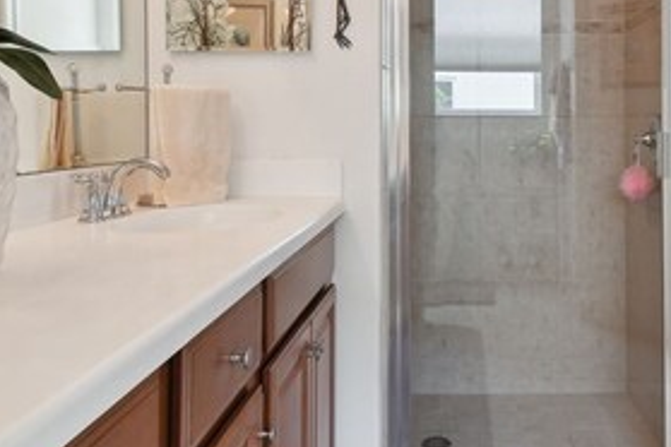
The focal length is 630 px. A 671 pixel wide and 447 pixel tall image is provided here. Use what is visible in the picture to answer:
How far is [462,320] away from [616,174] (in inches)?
30.9

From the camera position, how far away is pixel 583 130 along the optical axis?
2214 mm

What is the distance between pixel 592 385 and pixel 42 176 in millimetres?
1917

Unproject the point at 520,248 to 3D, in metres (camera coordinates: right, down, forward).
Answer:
(0.72, 0.10, 2.37)

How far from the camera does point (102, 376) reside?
0.63 m

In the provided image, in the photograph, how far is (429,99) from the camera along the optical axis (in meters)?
2.16

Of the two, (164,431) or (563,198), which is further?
(563,198)

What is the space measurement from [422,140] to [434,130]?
0.22 feet

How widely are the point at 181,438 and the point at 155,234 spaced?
0.55m

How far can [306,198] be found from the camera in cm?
185

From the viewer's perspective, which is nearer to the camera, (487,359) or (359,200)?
(359,200)

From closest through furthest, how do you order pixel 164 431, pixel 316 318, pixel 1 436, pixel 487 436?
pixel 1 436
pixel 164 431
pixel 316 318
pixel 487 436

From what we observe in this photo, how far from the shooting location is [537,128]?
228 centimetres

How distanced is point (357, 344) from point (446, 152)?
0.76 metres

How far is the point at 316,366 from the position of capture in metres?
1.61

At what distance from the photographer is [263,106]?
6.23 feet

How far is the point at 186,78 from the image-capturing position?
6.38 feet

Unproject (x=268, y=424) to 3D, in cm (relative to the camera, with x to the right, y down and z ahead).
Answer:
(-10, 35, 122)

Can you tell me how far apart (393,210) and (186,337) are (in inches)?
48.4

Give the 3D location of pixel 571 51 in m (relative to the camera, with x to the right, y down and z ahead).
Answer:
(0.88, -0.64, 2.17)

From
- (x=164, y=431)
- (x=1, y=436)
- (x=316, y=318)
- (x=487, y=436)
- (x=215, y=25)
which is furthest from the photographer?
(x=487, y=436)

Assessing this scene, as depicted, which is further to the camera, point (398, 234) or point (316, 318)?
point (398, 234)

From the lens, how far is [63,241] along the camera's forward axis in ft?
4.33
